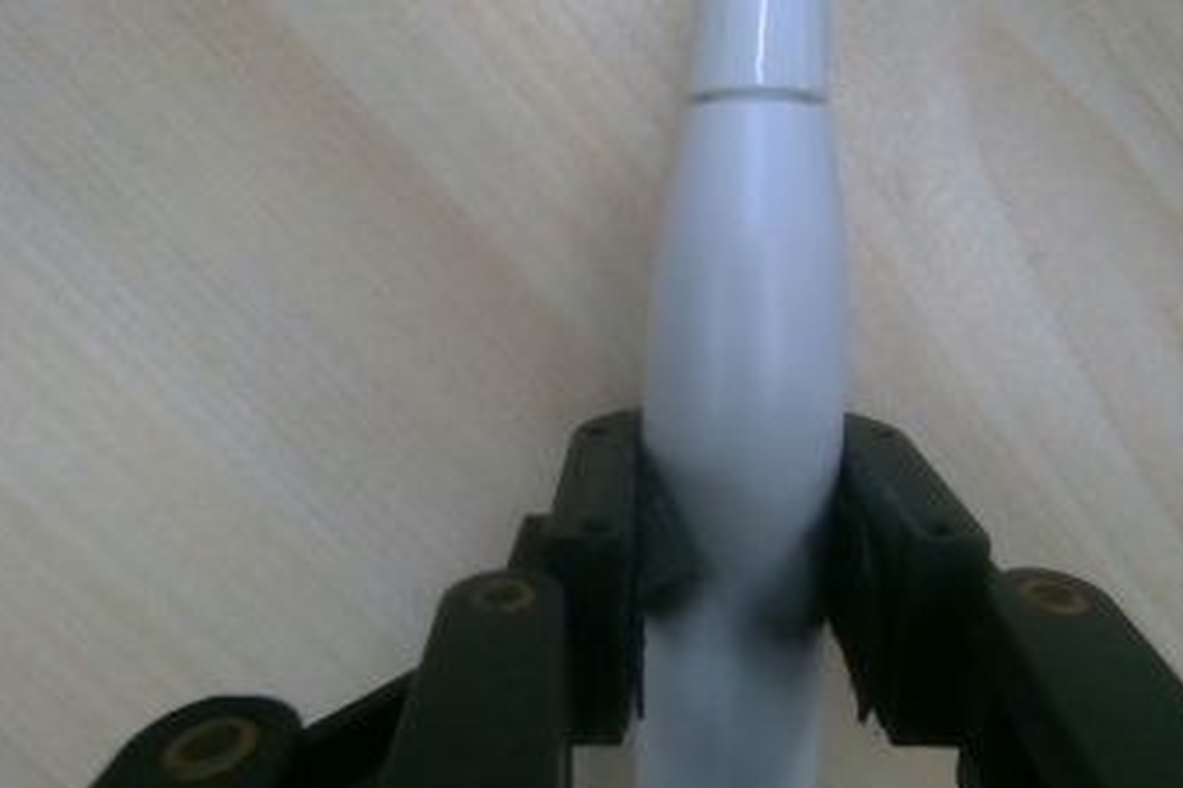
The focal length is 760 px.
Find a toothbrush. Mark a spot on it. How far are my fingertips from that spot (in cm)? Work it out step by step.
Where the fingertips would meet: at (720, 464), depth ~ 11.2 cm
Toothbrush: at (747, 341), depth ~ 7.6 cm
Forward = object depth - fingertip depth = 7.6 - 11.2 = -3.6 cm
Right of the fingertips ~ 0.0 cm
Down from the fingertips ~ -1.4 cm
Distance = sqrt(forward**2 + right**2 + down**2) = sqrt((-3.6)**2 + 0.0**2 + (-1.4)**2) = 3.9 cm
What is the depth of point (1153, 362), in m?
0.110
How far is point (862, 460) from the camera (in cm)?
8.3
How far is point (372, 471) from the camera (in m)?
0.118
